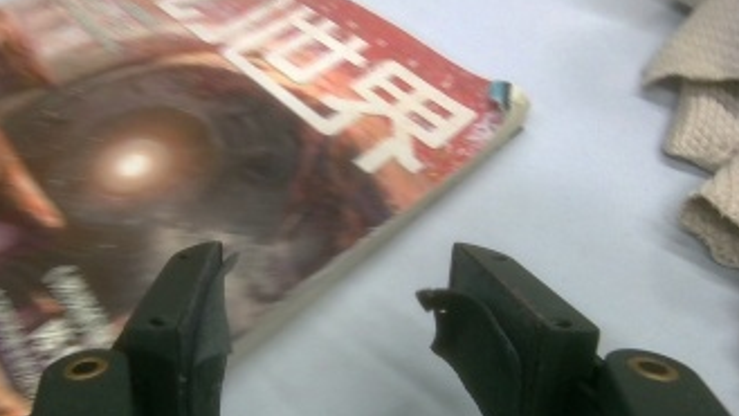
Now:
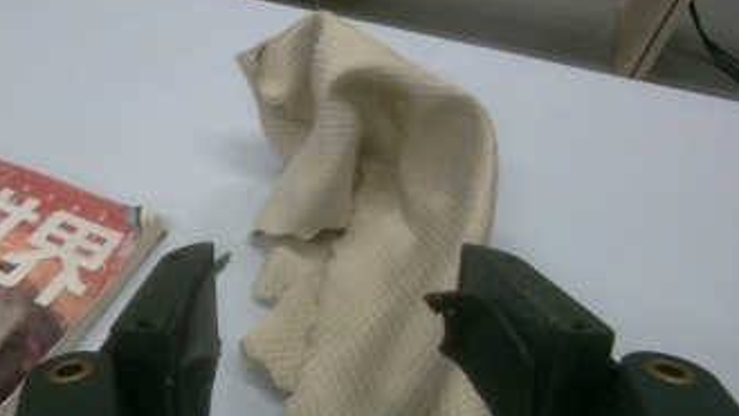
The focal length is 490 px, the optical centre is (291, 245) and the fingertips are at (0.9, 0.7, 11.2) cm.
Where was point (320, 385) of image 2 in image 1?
out of view
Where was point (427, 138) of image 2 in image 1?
out of view
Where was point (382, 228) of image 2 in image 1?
out of view
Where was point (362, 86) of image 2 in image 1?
out of view
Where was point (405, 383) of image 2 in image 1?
out of view
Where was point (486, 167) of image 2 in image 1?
out of view
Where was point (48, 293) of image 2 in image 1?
[372, 158]
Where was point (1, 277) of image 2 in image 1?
[316, 121]
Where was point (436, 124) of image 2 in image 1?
out of view
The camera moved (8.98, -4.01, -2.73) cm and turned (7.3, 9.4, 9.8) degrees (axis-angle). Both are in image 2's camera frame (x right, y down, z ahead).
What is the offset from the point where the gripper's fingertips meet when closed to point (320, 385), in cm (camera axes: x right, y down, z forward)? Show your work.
In image 1: out of view, so can't triangulate
Depth ≈ 15.4 cm
Right of the camera = (x − centre x) × depth / focal length = (320 − 291) × 15.4 / 490 = 0.9 cm
Down from the camera = (y − centre y) × depth / focal length = (385 − 245) × 15.4 / 490 = 4.4 cm
From the fingertips = (right, down, depth) − fingertips = (0.9, 4.4, 15.4) − (0.9, 0.7, 11.2) = (0.0, 3.7, 4.2) cm
Between the fingers? no
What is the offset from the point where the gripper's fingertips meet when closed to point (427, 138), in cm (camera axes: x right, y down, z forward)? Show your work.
In image 1: out of view, so can't triangulate
Depth ≈ 18.4 cm
Right of the camera = (x − centre x) × depth / focal length = (427 − 291) × 18.4 / 490 = 5.1 cm
Down from the camera = (y − centre y) × depth / focal length = (138 − 245) × 18.4 / 490 = -4.0 cm
From the fingertips = (right, down, depth) − fingertips = (5.1, -4.0, 18.4) − (0.9, 0.7, 11.2) = (4.2, -4.7, 7.2) cm
Between the fingers? no
